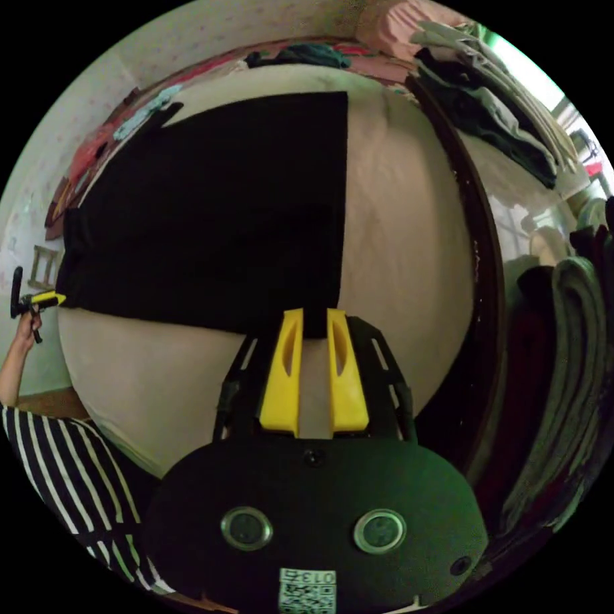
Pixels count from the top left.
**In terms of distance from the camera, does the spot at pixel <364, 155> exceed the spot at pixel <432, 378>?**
Yep

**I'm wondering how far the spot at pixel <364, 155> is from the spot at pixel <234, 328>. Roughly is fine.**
Close to 0.27 metres.

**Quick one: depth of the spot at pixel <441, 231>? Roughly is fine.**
Close to 0.18 metres.

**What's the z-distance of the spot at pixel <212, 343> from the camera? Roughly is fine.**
The camera is 0.19 metres from the spot at pixel <212, 343>.

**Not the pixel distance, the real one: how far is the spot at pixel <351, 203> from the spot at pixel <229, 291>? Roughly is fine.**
The distance is about 0.17 metres.

